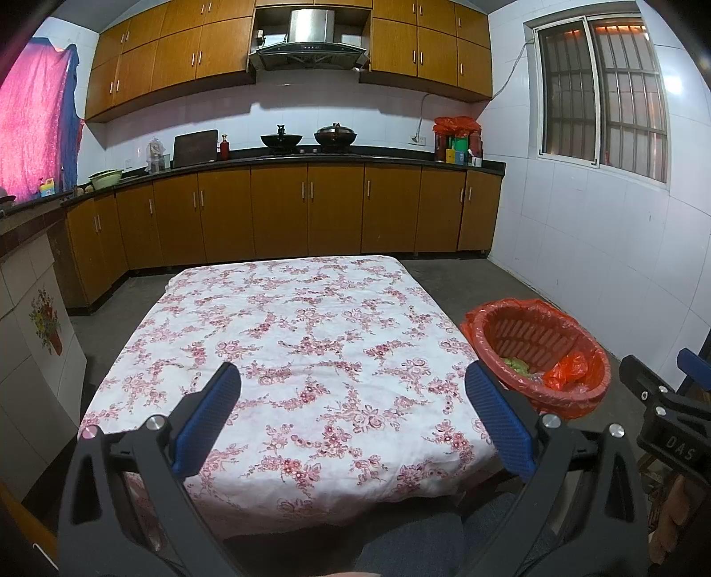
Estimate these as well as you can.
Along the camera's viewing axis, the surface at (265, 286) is 21 inches out.
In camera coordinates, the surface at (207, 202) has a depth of 62 inches.
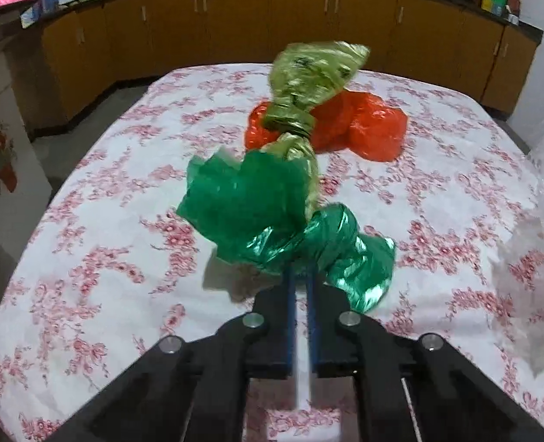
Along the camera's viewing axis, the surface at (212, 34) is 50 inches out.
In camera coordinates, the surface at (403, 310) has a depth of 5 inches.
